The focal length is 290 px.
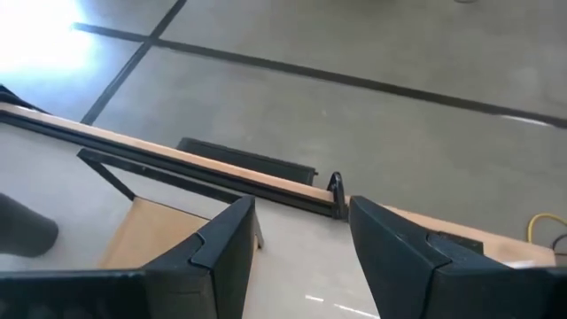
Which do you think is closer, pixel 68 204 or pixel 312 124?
pixel 68 204

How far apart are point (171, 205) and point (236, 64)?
127.4 cm

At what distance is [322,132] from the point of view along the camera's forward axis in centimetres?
133.1

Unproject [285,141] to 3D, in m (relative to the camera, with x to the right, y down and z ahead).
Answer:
(0.012, -0.086, 1.310)

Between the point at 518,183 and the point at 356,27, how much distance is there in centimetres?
118.0

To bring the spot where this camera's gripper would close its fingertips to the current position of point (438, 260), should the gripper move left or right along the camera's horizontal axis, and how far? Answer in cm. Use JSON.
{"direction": "right", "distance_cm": 2.3}

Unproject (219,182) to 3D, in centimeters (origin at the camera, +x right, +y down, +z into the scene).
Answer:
(-10.7, 3.6, 48.3)

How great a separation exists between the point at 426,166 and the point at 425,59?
697 millimetres

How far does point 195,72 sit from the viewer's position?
1568mm

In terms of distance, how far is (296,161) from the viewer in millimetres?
1249

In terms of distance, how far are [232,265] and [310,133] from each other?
1.277 metres

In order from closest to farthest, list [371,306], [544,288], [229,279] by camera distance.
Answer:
[544,288] < [229,279] < [371,306]

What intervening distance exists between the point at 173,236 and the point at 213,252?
0.376m

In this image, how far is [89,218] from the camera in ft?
1.517

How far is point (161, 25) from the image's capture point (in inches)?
72.97

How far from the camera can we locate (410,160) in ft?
4.113

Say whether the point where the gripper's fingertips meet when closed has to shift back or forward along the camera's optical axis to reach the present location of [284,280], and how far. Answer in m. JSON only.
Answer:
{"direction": "forward", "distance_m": 0.307}

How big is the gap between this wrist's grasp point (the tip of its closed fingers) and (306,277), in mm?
345

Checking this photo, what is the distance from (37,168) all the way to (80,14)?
1976 millimetres

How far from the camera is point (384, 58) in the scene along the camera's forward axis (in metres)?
1.587

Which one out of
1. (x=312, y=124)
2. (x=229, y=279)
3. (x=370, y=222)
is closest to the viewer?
(x=229, y=279)

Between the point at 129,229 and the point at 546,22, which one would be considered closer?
the point at 129,229

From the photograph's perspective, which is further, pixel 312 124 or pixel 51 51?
pixel 51 51

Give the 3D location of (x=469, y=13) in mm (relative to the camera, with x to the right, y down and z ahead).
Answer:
(1177, -923, 1790)

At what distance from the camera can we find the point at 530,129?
4.461ft

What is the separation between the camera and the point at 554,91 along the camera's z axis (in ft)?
4.866

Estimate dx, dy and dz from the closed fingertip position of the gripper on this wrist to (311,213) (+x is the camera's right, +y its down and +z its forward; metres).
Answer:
(0.035, 0.067, 0.357)
